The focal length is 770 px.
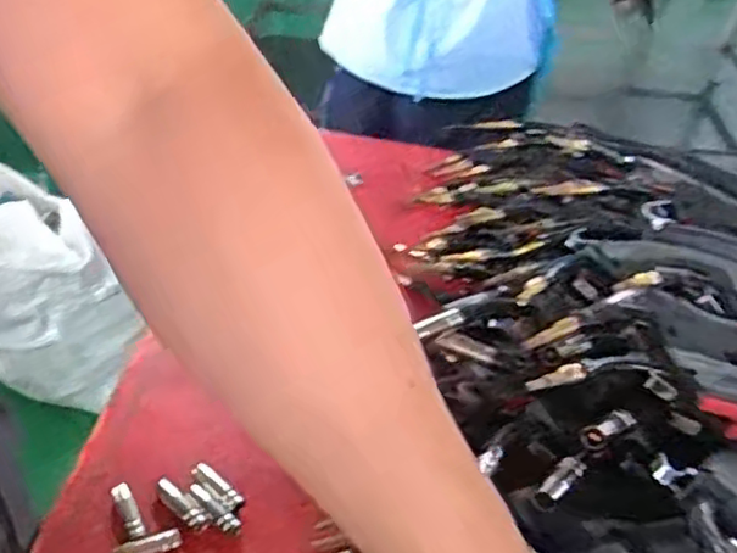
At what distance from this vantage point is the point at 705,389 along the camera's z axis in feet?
1.84

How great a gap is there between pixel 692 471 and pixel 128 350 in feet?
4.18

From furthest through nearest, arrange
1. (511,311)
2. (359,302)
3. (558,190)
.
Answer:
(558,190), (511,311), (359,302)

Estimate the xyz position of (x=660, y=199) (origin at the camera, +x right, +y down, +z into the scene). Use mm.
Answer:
(267, -71, 799)

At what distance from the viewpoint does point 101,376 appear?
5.214 feet

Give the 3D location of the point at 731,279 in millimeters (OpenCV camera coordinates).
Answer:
(287, 4, 697)

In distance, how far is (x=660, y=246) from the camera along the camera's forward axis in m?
0.73

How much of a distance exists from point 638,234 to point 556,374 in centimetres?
27.3

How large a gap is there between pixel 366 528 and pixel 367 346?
0.07m

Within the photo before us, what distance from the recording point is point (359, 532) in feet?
1.02

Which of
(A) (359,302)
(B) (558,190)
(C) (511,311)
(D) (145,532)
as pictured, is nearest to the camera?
(A) (359,302)

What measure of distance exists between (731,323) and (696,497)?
0.20 metres

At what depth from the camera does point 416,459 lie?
29.5 centimetres

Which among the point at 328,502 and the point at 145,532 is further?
the point at 145,532

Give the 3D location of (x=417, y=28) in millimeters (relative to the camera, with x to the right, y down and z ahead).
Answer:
(68, -388, 1265)

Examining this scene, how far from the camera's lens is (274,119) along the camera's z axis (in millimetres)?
275

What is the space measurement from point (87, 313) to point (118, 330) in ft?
0.25

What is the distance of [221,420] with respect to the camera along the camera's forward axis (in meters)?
0.67

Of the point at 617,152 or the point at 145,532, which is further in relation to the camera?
the point at 617,152

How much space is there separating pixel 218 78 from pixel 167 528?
1.407ft

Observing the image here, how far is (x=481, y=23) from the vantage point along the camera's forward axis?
1.23 m

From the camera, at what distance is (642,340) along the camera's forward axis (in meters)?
0.60

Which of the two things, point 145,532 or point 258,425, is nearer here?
point 258,425
